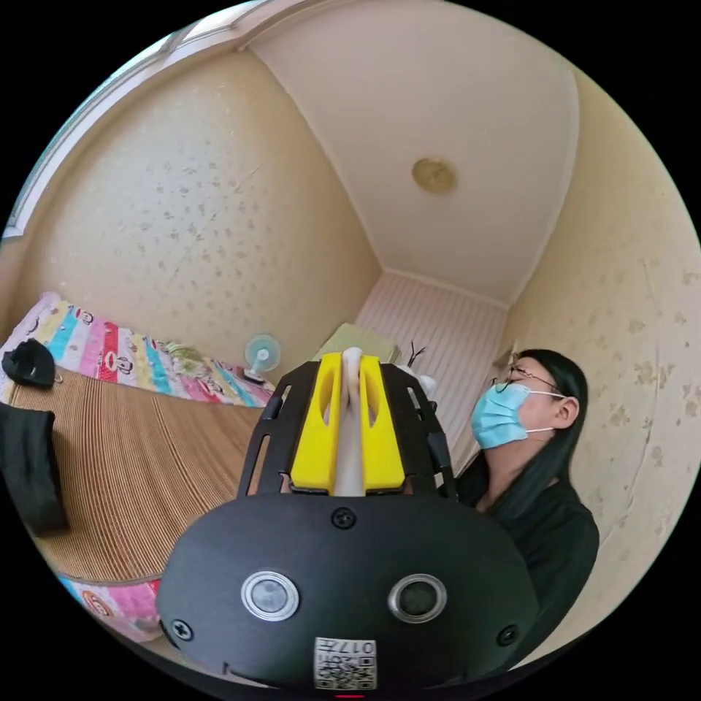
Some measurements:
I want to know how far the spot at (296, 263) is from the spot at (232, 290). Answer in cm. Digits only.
96.2
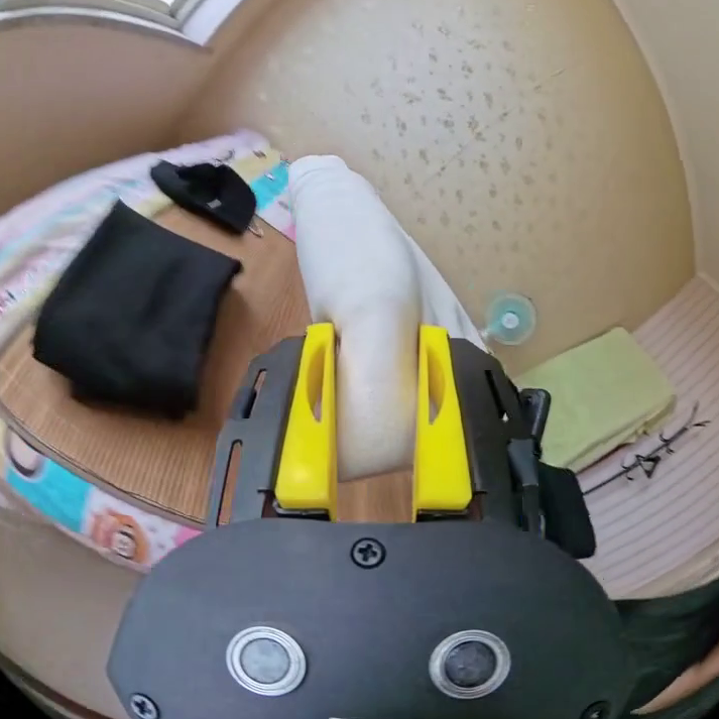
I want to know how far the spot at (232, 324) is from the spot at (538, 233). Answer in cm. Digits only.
246.0
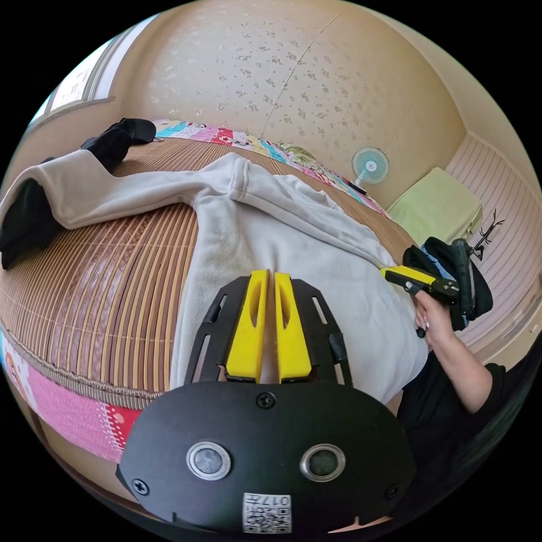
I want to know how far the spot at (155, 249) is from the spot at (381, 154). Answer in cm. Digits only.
227.1
